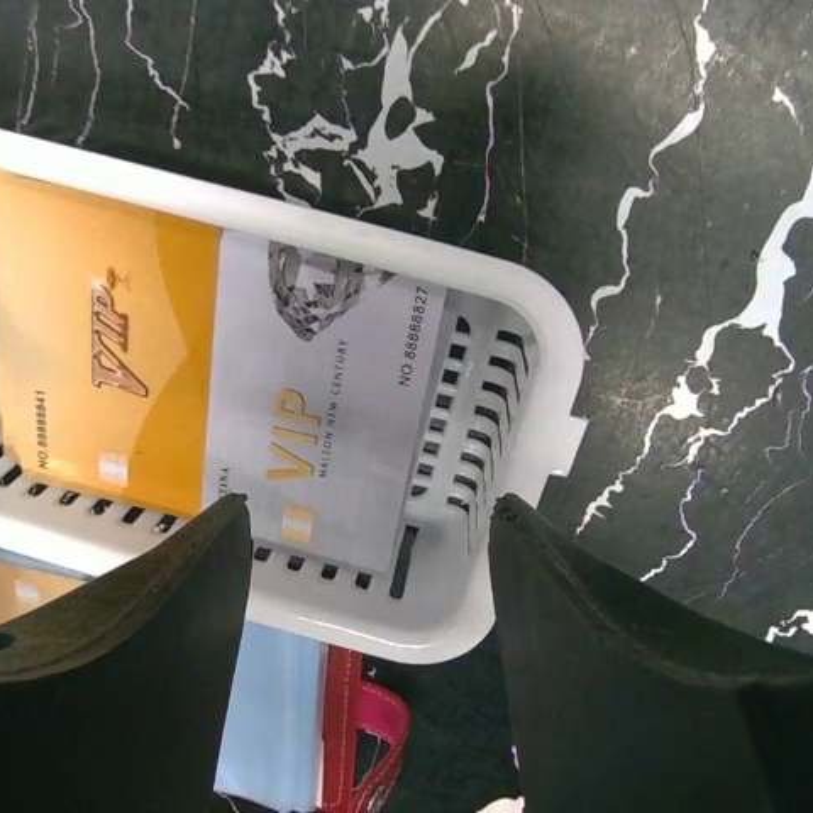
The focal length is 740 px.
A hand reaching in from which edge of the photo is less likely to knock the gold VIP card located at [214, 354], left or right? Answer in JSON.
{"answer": "right"}
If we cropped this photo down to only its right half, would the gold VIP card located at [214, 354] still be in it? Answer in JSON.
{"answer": "no"}
